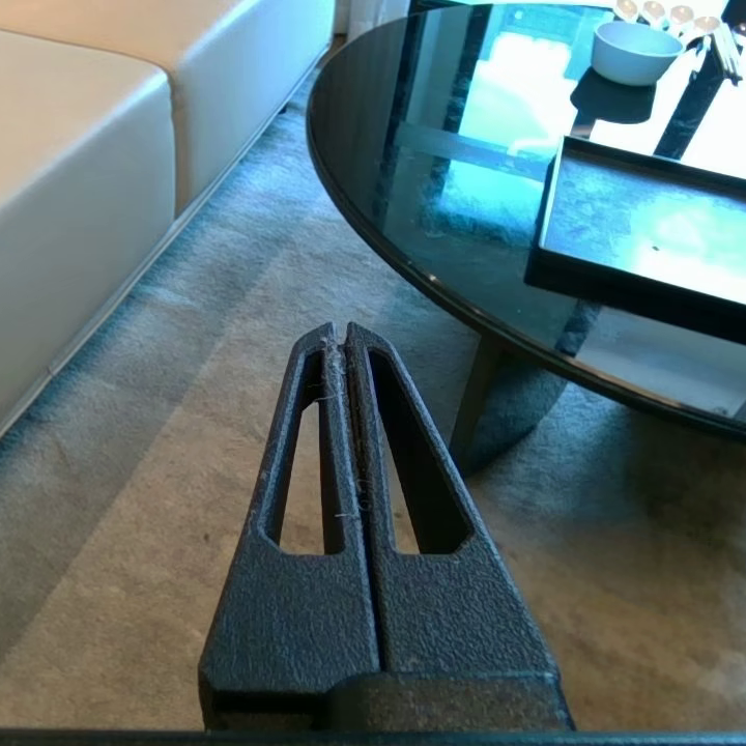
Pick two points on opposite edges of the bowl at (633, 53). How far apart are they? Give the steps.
Real size ≈ 10.2 cm
Endpoints: (594, 44), (670, 63)
Size in pixels = sqrt((670 - 594)^2 + (63 - 44)^2) = 78 px
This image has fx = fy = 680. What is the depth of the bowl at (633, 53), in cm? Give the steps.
Depth = focal length * real size / size in pixels = 680 * 10.2 / 78 = 88.9 cm
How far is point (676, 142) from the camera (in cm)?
82.6
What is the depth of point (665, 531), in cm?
95.0
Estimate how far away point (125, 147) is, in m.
0.90
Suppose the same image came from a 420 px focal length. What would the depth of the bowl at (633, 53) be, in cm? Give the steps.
Depth = focal length * real size / size in pixels = 420 * 10.2 / 78 = 54.9 cm
